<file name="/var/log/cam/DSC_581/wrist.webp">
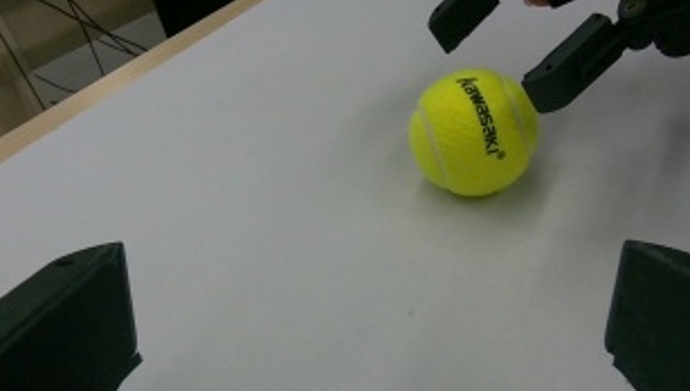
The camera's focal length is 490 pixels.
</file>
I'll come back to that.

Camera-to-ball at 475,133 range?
9.4 in
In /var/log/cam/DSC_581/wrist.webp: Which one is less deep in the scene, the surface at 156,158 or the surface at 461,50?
The surface at 156,158
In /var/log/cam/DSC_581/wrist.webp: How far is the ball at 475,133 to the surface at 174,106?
11.4 in
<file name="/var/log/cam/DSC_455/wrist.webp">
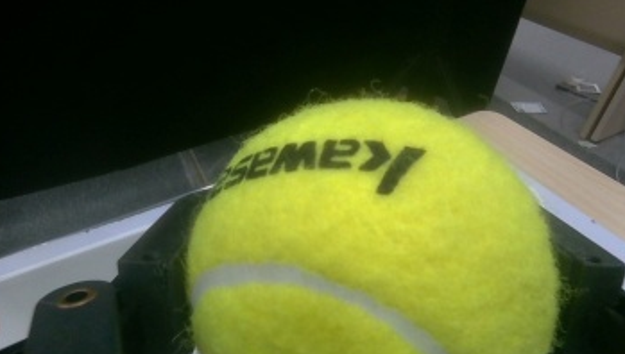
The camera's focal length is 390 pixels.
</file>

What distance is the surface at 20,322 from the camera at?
7.2 in
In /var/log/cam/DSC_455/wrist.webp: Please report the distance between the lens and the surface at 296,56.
47.6 in
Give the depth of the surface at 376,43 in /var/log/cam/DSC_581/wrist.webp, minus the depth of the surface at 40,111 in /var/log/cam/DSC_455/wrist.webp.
-19.9 in
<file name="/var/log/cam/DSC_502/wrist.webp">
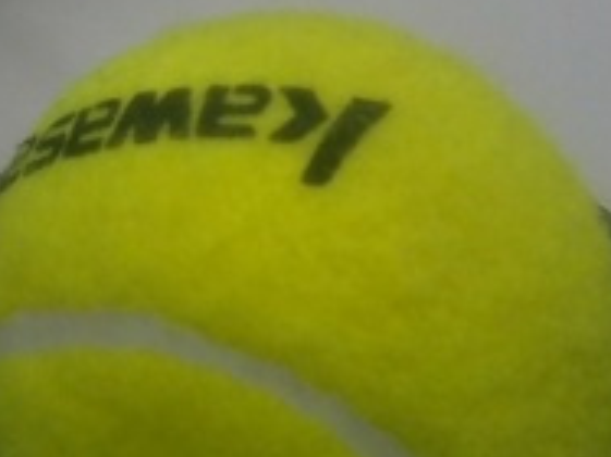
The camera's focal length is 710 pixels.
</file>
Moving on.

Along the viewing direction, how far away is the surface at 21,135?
8.7 in
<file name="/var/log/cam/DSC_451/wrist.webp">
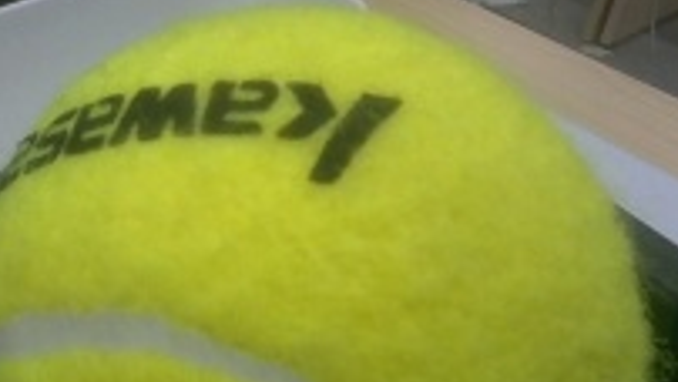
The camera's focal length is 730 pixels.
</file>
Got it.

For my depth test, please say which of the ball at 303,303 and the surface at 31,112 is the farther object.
The surface at 31,112
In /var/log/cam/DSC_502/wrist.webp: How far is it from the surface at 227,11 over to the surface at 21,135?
3.8 in
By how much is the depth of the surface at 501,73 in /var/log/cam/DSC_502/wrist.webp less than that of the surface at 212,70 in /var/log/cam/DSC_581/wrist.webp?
8.5 in
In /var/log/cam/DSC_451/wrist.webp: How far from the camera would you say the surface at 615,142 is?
17.1 in
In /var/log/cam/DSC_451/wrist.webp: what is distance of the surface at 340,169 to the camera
2.0 in
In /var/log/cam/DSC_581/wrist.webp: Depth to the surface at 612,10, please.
19.1 in
